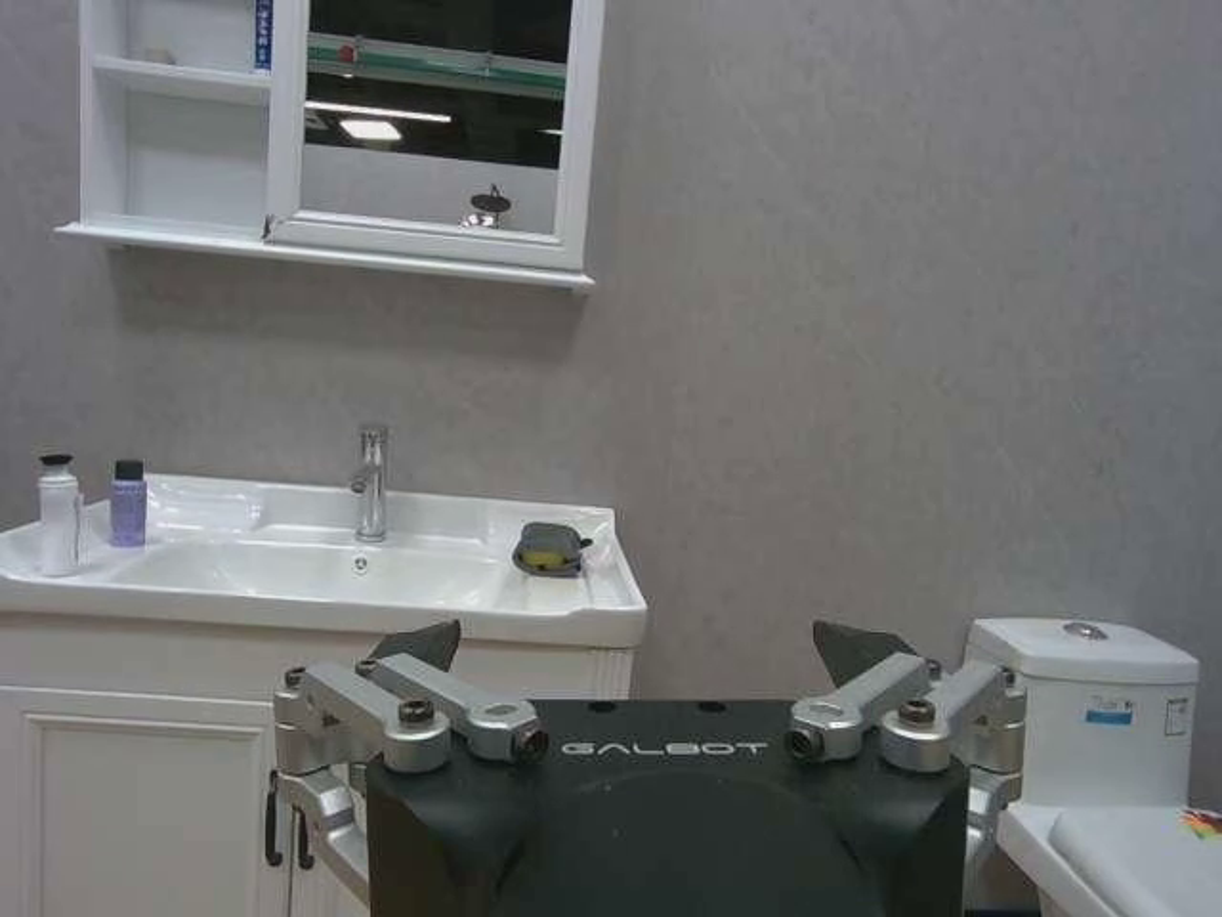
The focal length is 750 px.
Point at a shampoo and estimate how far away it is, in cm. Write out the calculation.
Position in the image: (126, 501)
Opposite edges: (127, 461), (127, 547)
Size in the image = 547 - 461 = 86 px
Actual size ≈ 12.6 cm
Distance from the camera = focal length * actual size / size in the image = 750 * 12.6 / 86 = 109.9 cm
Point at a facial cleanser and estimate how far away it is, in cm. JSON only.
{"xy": [58, 518], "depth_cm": 89.9}
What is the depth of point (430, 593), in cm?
117.9
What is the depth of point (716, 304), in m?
1.283
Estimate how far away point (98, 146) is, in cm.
110.8
